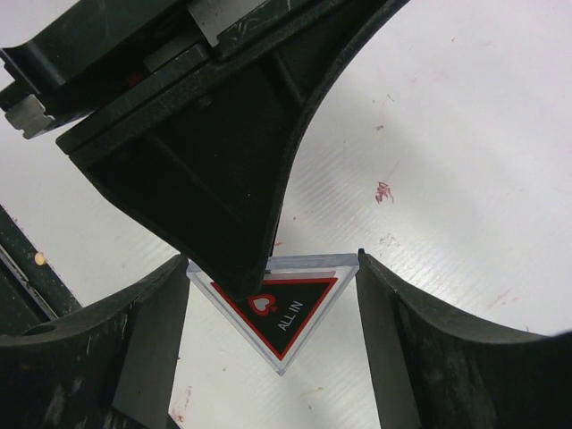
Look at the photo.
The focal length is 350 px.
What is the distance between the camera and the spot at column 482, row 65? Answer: Close to 26.6 cm.
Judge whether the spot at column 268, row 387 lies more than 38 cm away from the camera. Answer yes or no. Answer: no
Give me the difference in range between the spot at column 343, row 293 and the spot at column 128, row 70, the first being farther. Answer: Around 18.2 cm, I think.
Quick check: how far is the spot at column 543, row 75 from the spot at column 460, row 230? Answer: approx 13.5 cm
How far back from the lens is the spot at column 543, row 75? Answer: Maybe 26.5 cm.
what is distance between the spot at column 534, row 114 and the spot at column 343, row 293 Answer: My estimate is 19.9 cm.
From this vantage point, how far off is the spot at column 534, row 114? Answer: It's about 26.4 cm away.
